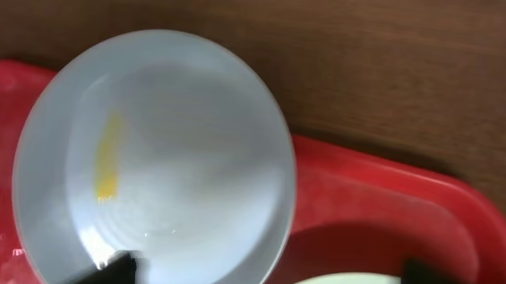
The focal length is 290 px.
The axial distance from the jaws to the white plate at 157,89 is 13cm.
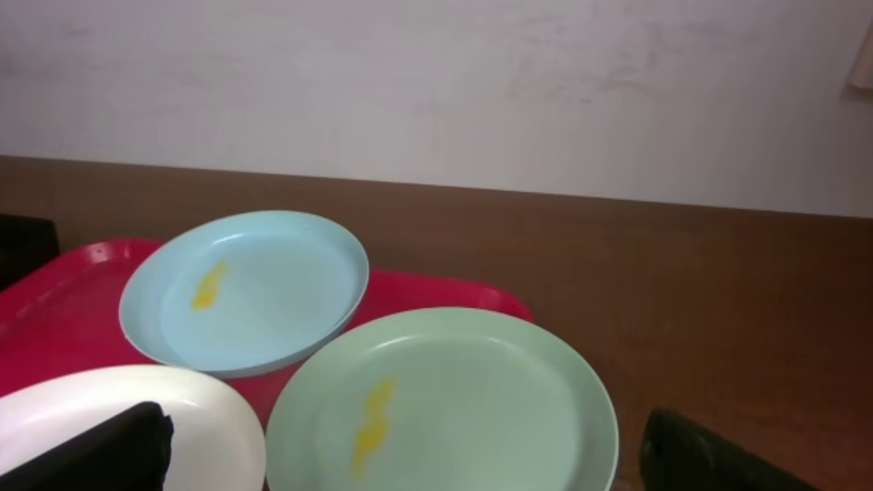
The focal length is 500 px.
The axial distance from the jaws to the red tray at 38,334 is 24cm.
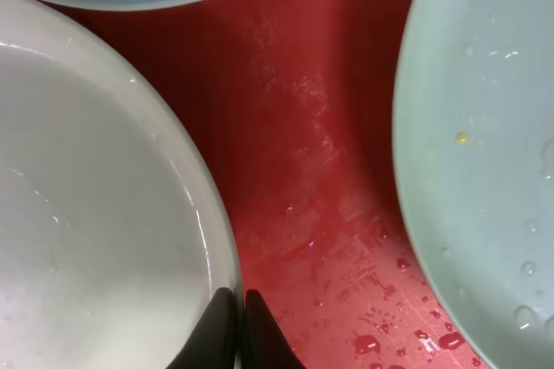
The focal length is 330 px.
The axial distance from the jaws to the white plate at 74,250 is 3cm.
